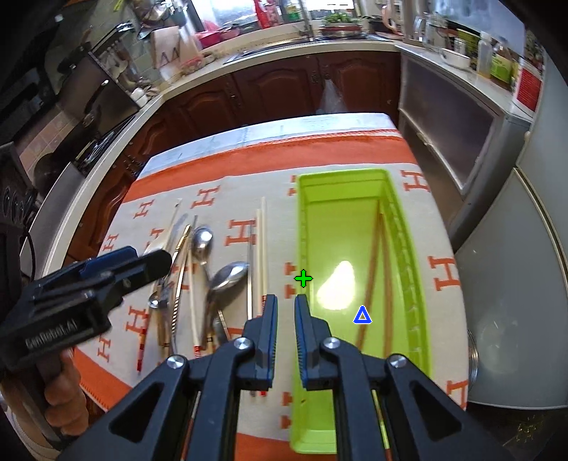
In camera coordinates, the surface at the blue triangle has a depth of 20 cm.
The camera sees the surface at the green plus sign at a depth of 21 cm.
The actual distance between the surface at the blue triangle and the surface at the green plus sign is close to 7 cm.
